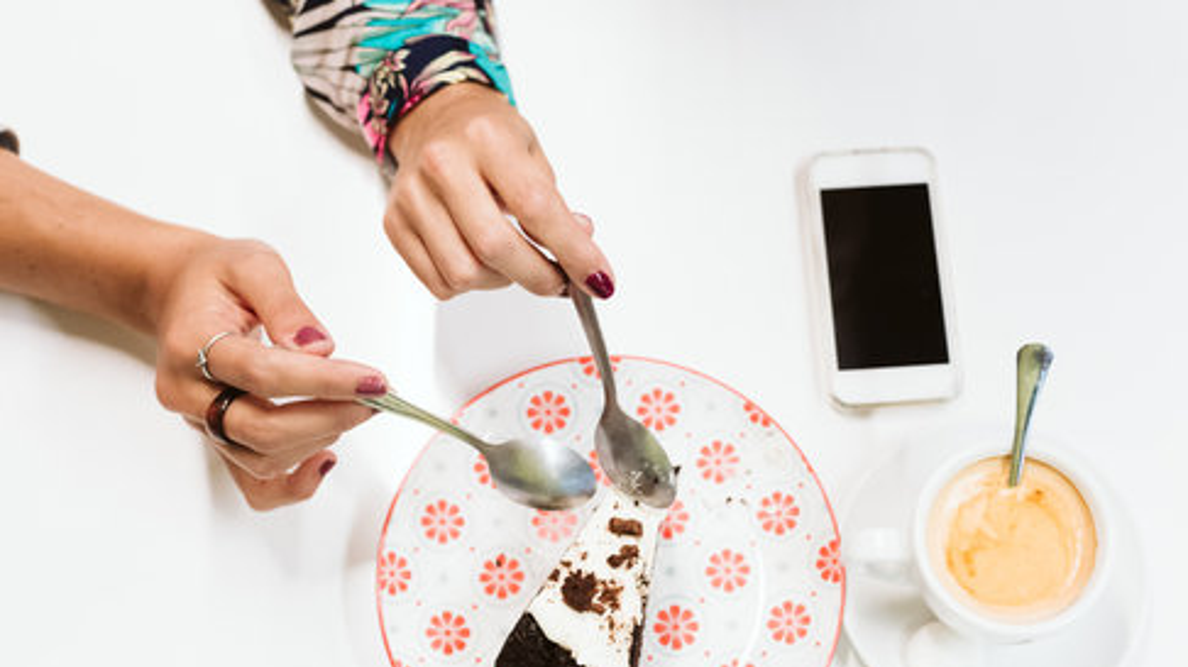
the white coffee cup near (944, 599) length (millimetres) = 112
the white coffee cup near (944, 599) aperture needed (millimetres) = 80
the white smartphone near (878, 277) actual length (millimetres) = 124
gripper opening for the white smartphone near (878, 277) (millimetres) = 64
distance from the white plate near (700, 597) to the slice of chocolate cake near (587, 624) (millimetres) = 56
